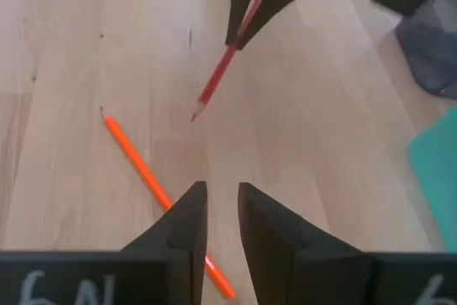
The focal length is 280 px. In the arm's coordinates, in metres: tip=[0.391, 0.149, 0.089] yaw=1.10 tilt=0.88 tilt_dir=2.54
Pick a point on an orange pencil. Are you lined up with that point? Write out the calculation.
Orange pencil: pixel (141, 169)
Spot straight below the gripper: (191, 245)
Error right in the picture: about -0.041 m
Error up in the picture: about 0.052 m
Picture right, in the arm's axes = (cos(yaw), sin(yaw)) = (cos(1.10), sin(1.10)) = (0.454, 0.891)
Picture up, in the arm's axes = (-sin(yaw), cos(yaw)) = (-0.891, 0.454)
Move = error right * picture right + error up * picture up = -0.041 * (0.454, 0.891) + 0.052 * (-0.891, 0.454) = (-0.065, -0.013) m
Target = tip + move = (0.391, 0.149) + (-0.065, -0.013) = (0.326, 0.136) m
Distance to move = sqrt((-0.065)^2 + (-0.013)^2) = 0.066 m
Lined up (within 0.02 m)? 0.066 >= 0.02, so no
